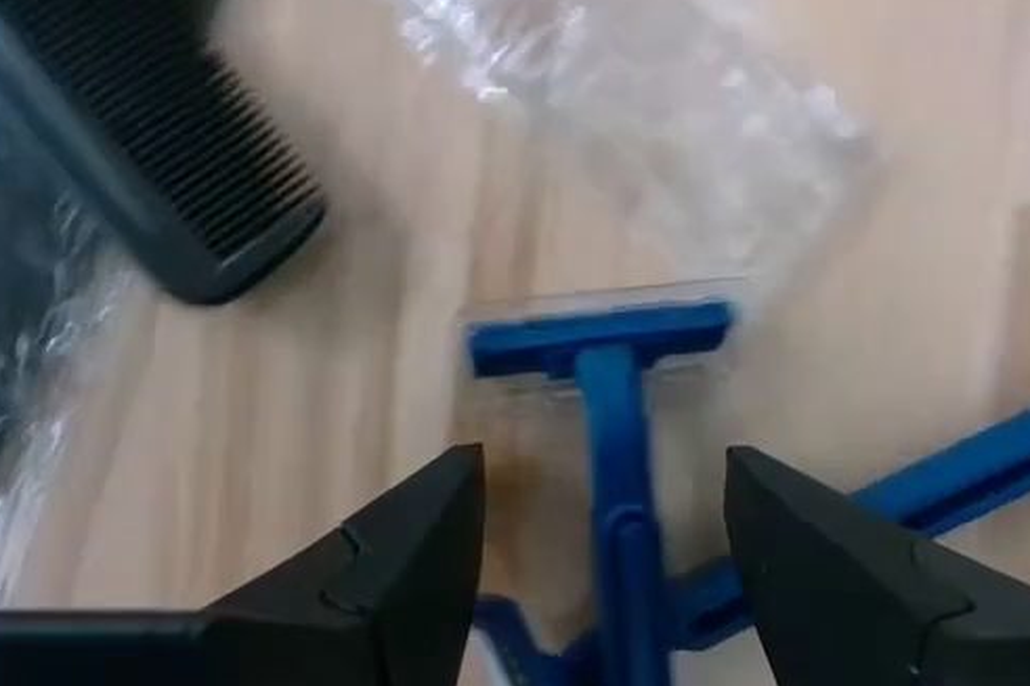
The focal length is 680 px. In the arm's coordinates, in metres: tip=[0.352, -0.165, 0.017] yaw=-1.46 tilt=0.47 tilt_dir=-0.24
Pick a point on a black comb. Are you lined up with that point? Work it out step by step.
Black comb: at (145, 112)
Going straight down, the gripper lands at: (608, 487)
Gap right in the picture ≈ -0.069 m
Gap up in the picture ≈ 0.054 m
Picture right, in the arm's axes = (cos(yaw), sin(yaw)) = (cos(-1.46), sin(-1.46)) = (0.111, -0.994)
Picture up, in the arm's axes = (-sin(yaw), cos(yaw)) = (0.994, 0.111)
Move = gap right · picture right + gap up · picture up = -0.069 · (0.111, -0.994) + 0.054 · (0.994, 0.111) = (0.046, 0.075) m
Target = tip + move = (0.352, -0.165) + (0.046, 0.075) = (0.398, -0.090) m
Distance to move = √(0.046² + 0.075²) = 0.088 m
Lined up (within 0.02 m)? 0.088 ≥ 0.02, so no
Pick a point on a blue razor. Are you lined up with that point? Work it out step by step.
Blue razor: at (603, 397)
Going straight down, the gripper lands at: (608, 487)
Gap right in the picture ≈ -0.004 m
Gap up in the picture ≈ 0.013 m
Picture right, in the arm's axes = (cos(yaw), sin(yaw)) = (cos(-1.46), sin(-1.46)) = (0.111, -0.994)
Picture up, in the arm's axes = (-sin(yaw), cos(yaw)) = (0.994, 0.111)
Move = gap right · picture right + gap up · picture up = -0.004 · (0.111, -0.994) + 0.013 · (0.994, 0.111) = (0.012, 0.005) m
Target = tip + move = (0.352, -0.165) + (0.012, 0.005) = (0.364, -0.160) m
Distance to move = √(0.012² + 0.005²) = 0.013 m
Lined up (within 0.02 m)? 0.013 < 0.02, so yes
